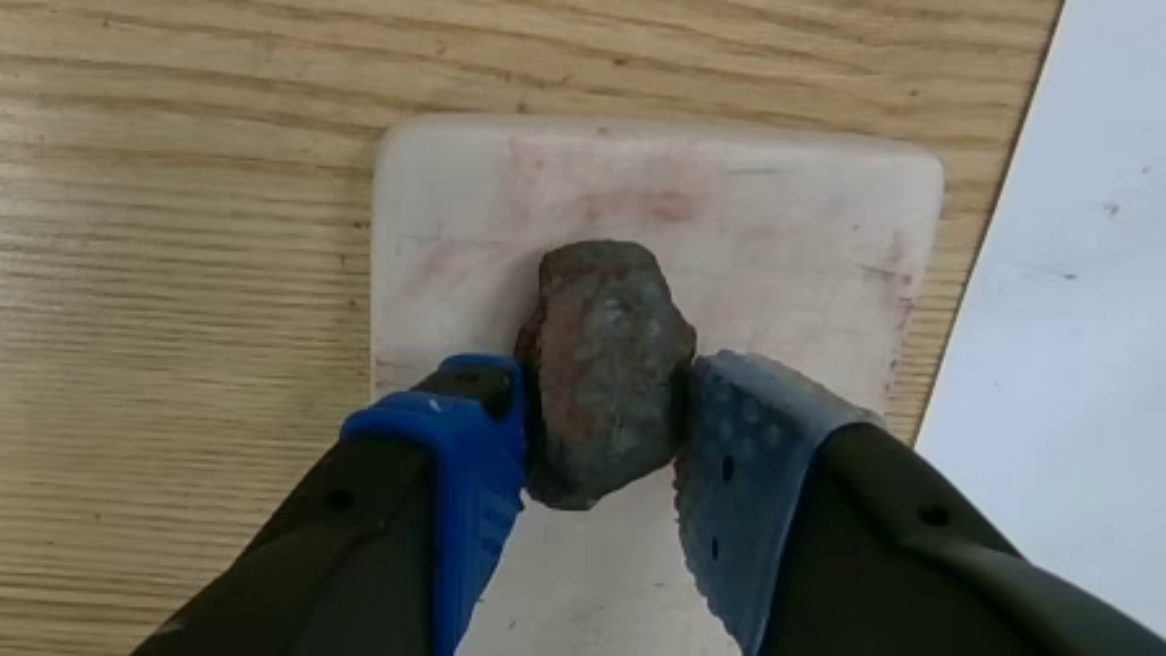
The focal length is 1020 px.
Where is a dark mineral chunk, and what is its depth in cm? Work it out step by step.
Pixel: (602, 346)
Edge pixels: (529, 375), (685, 375)
Apparent span = 685 - 529 = 156 px
Physical span ~ 1.9 cm
Depth = focal length * physical span / apparent span = 1020 * 1.9 / 156 = 12.4 cm
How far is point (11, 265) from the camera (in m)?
0.12
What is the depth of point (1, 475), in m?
0.14
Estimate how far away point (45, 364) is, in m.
0.13
